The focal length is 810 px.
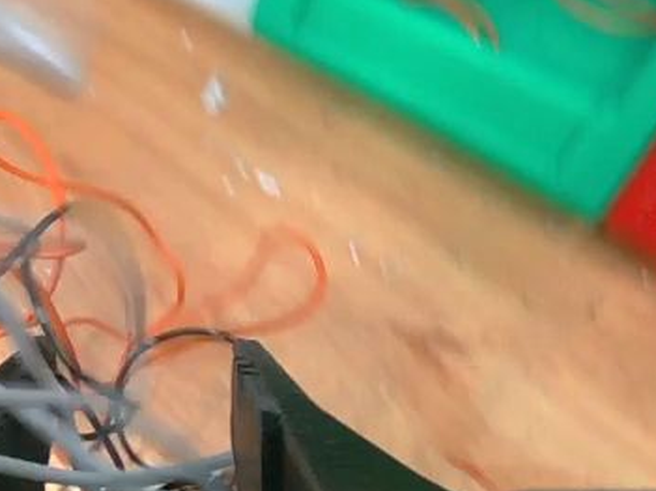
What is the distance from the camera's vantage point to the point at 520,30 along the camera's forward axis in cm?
28.4

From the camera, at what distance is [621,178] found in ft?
0.72

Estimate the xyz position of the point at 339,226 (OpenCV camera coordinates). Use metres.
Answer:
(0.002, -0.006, 0.262)

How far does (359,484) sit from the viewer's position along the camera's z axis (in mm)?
83

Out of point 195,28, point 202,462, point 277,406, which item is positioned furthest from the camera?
point 195,28

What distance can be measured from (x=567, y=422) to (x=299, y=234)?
3.72 inches

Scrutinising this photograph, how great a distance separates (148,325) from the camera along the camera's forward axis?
0.826 ft

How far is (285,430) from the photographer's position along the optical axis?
0.322 feet

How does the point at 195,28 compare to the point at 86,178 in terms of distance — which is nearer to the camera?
the point at 86,178

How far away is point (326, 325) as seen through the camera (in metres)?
0.25

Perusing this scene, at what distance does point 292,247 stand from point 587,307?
0.09 m

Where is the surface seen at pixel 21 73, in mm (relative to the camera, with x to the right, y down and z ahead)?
(-119, -67, 297)

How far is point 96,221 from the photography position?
26.8 centimetres

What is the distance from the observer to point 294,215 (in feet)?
0.87

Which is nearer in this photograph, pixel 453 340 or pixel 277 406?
pixel 277 406

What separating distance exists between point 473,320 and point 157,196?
10.9 cm

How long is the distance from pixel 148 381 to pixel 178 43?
0.425 feet

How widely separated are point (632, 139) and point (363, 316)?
0.284 feet

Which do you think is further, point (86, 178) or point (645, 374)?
point (86, 178)

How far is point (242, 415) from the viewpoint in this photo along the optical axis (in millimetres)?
118

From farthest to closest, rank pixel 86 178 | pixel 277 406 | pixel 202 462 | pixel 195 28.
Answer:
pixel 195 28
pixel 86 178
pixel 202 462
pixel 277 406

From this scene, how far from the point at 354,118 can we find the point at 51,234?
111 mm

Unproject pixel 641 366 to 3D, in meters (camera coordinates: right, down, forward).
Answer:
(0.084, 0.034, 0.239)
